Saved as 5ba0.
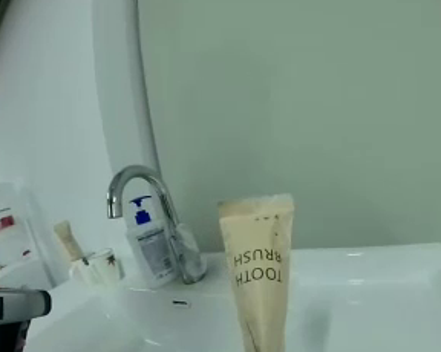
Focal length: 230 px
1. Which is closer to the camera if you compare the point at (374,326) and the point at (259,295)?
the point at (259,295)
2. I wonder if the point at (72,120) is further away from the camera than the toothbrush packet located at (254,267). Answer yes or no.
yes
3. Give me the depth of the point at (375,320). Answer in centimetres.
21.8 cm
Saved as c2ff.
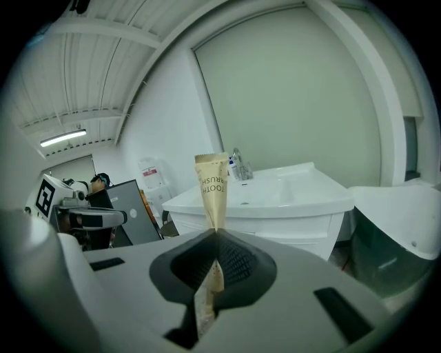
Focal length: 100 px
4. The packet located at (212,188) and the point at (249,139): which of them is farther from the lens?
the point at (249,139)
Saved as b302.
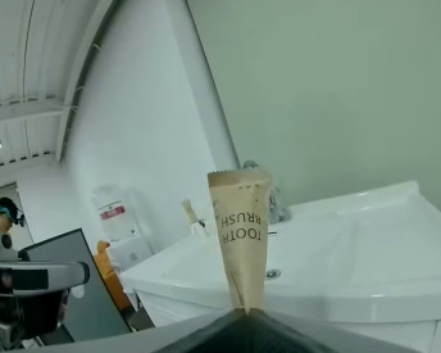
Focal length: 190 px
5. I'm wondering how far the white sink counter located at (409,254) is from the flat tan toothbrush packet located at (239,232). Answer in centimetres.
33.6 cm
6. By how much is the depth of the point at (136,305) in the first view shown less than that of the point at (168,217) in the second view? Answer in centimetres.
82.0 cm
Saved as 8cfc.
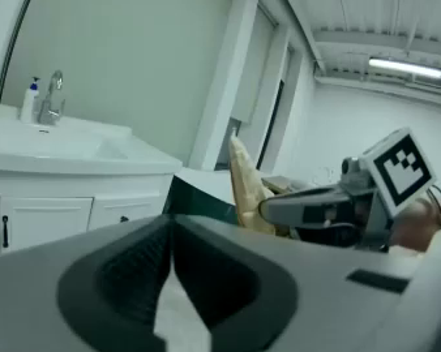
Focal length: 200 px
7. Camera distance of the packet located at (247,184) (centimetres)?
25.0 cm
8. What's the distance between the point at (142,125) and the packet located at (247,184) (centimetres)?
125.4 cm
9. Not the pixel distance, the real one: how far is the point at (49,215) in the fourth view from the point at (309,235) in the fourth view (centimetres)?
66.2 cm
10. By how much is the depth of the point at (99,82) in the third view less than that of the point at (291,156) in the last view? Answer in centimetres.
227.9 cm
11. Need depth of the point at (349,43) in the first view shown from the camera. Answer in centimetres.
45.2 cm
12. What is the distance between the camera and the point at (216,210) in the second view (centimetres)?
11.1 cm
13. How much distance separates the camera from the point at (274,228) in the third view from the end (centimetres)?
35.6 cm
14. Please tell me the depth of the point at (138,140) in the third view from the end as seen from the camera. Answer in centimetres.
171.5 cm
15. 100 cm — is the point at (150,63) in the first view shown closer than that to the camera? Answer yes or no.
yes
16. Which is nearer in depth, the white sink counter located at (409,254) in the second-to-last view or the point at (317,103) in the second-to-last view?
the white sink counter located at (409,254) in the second-to-last view
